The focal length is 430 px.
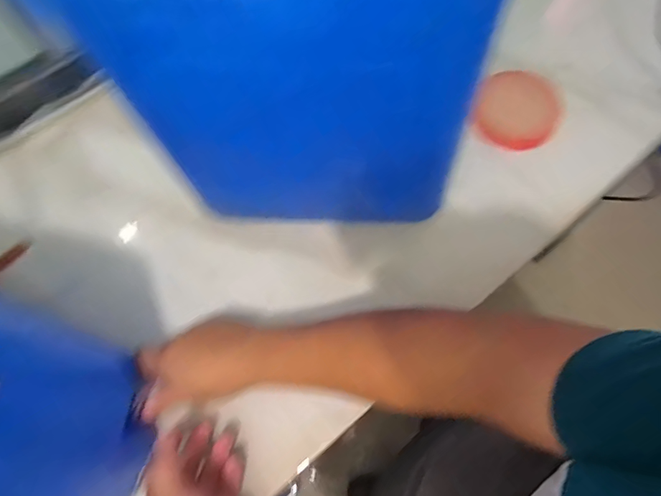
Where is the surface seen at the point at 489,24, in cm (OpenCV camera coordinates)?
(11.2, -15.6, 29.9)

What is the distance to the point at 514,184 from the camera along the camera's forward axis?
0.651 meters

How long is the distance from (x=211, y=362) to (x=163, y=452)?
0.279 ft

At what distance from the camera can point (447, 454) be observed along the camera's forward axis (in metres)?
0.392

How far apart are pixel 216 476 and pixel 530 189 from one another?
1.870 feet

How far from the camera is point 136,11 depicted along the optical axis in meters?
0.307

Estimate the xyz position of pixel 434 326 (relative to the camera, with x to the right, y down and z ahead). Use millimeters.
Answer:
(84, 63, 338)

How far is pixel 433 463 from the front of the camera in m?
0.402

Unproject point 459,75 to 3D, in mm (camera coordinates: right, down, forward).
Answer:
(103, -136, 340)

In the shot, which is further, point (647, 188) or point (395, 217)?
point (647, 188)

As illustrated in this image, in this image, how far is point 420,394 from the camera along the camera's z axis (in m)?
0.342

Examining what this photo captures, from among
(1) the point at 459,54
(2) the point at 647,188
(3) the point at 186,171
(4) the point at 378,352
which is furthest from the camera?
(2) the point at 647,188

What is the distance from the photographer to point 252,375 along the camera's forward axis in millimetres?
409

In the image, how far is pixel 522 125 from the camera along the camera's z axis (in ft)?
2.101

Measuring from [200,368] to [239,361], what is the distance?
0.118ft

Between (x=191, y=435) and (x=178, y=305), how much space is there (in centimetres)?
17.5

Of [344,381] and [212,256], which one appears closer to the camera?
[344,381]

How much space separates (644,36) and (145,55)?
2.210ft

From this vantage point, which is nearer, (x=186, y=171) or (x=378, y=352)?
(x=378, y=352)

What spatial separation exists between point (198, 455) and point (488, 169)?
1.787 feet

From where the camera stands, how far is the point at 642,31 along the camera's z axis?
23.90 inches

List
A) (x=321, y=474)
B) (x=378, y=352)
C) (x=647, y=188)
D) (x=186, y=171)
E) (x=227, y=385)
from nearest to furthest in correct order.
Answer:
(x=378, y=352) < (x=227, y=385) < (x=186, y=171) < (x=647, y=188) < (x=321, y=474)

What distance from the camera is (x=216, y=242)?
0.611m
